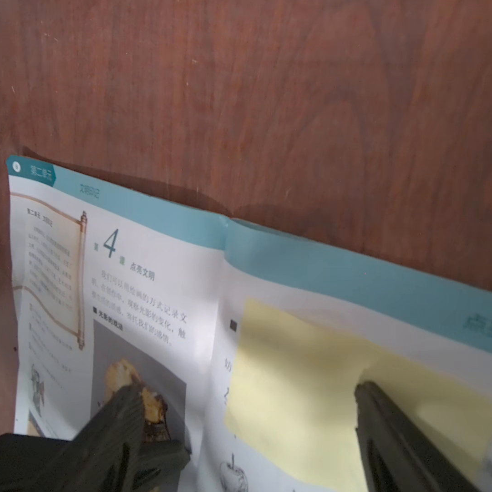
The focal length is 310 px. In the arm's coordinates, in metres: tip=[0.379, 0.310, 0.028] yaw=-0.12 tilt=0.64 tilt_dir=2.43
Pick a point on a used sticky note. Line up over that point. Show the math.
Used sticky note: pixel (299, 375)
Spot straight below the gripper: (284, 371)
Offset right in the image ≈ 0.006 m
Offset up in the image ≈ 0.001 m
Image right, in the arm's axes = (cos(yaw), sin(yaw)) = (cos(-0.12), sin(-0.12)) = (0.993, -0.120)
Image up, in the arm's axes = (-sin(yaw), cos(yaw)) = (0.120, 0.993)
Move = offset right × image right + offset up × image up = 0.006 × (0.993, -0.120) + 0.001 × (0.120, 0.993) = (0.006, 0.000) m
Goal = tip + move = (0.379, 0.310) + (0.006, 0.000) = (0.385, 0.310) m
Length of the move = √(0.006² + 0.000²) = 0.006 m
Lined up before the move (within 0.02 m)? 0.006 < 0.02, so yes
